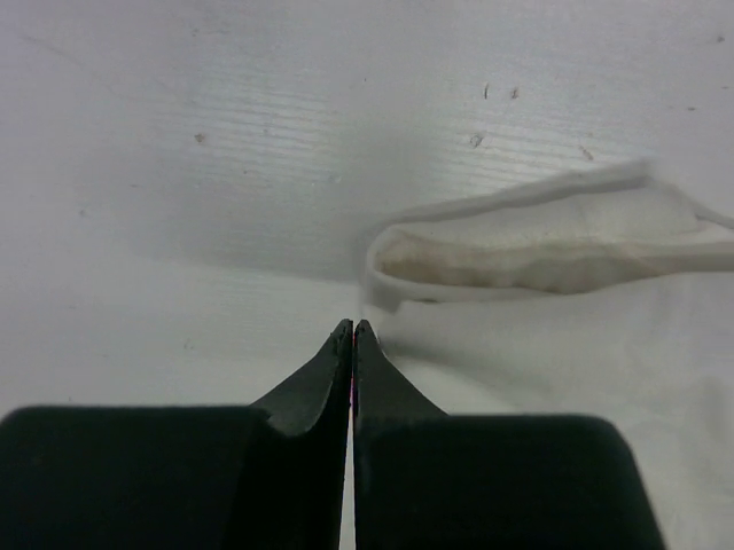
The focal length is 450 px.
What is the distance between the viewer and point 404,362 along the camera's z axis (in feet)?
0.545

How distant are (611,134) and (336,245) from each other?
3.66 inches

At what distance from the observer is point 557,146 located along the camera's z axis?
0.134 meters

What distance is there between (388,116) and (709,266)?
117 millimetres

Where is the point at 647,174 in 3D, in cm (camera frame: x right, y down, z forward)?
(8.4, -3.2, 13.7)

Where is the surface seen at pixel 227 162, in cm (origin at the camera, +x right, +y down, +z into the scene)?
(-4.7, -3.7, 14.2)

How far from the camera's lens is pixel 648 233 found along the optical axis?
0.141 meters

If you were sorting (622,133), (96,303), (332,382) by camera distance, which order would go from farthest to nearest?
(96,303) → (622,133) → (332,382)

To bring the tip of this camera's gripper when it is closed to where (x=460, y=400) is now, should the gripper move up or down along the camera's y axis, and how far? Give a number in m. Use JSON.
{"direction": "down", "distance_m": 0.025}

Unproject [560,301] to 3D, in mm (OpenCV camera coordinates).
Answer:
(64, 8, 153)

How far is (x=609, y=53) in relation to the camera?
119 mm

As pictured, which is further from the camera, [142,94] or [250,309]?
[250,309]

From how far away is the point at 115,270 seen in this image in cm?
17.0

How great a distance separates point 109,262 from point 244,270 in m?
0.052

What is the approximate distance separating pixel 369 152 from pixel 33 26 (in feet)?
0.326

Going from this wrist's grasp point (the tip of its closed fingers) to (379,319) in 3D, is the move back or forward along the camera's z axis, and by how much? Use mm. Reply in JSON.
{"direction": "forward", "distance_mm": 23}

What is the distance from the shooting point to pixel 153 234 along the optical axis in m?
0.159

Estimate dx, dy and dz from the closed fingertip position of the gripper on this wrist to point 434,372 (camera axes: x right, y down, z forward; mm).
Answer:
(31, 11, 20)

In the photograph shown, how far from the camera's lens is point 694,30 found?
0.376 ft

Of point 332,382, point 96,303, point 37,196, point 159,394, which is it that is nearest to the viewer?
point 332,382

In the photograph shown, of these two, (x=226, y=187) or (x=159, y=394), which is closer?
(x=226, y=187)

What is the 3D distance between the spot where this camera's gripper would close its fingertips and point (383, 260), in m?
0.034

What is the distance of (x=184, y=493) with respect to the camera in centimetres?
3.1

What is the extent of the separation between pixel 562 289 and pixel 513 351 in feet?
0.091

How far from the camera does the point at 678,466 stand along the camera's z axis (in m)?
0.191

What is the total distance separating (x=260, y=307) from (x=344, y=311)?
33 millimetres
